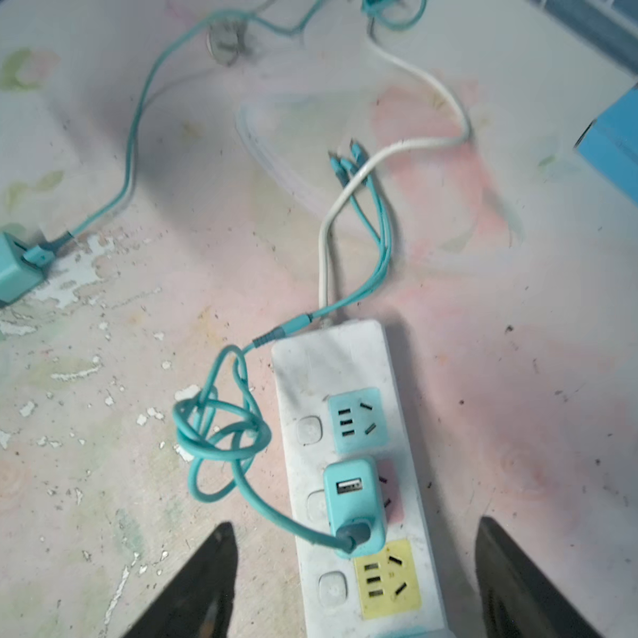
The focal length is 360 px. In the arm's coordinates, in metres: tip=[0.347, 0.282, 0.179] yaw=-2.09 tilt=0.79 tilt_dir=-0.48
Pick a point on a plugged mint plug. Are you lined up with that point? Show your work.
Plugged mint plug: pixel (354, 505)
Where the gripper would land if lowered straight down: (356, 502)
Gap right in the image ≈ 0.000 m
Gap up in the image ≈ -0.001 m
Image right, in the arm's axes = (cos(yaw), sin(yaw)) = (cos(-2.09), sin(-2.09)) = (-0.496, -0.868)
Image up, in the arm's axes = (-sin(yaw), cos(yaw)) = (0.868, -0.496)
Move = gap right × image right + gap up × image up = 0.000 × (-0.496, -0.868) + (-0.001) × (0.868, -0.496) = (-0.001, 0.000) m
Target = tip + move = (0.347, 0.282) + (-0.001, 0.000) = (0.346, 0.282) m
Distance to move = √((-0.001)² + 0.000²) = 0.001 m
Lined up (within 0.02 m)? 0.001 < 0.02, so yes
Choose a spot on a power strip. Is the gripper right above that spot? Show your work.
Power strip: pixel (312, 364)
Where the gripper would land if lowered straight down: (356, 502)
Gap right in the image ≈ -0.030 m
Gap up in the image ≈ 0.074 m
Image right, in the arm's axes = (cos(yaw), sin(yaw)) = (cos(-2.09), sin(-2.09)) = (-0.496, -0.868)
Image up, in the arm's axes = (-sin(yaw), cos(yaw)) = (0.868, -0.496)
Move = gap right × image right + gap up × image up = -0.030 × (-0.496, -0.868) + 0.074 × (0.868, -0.496) = (0.079, -0.011) m
Target = tip + move = (0.347, 0.282) + (0.079, -0.011) = (0.426, 0.271) m
Distance to move = √(0.079² + (-0.011)²) = 0.080 m
Lined up (within 0.02 m)? 0.080 ≥ 0.02, so no
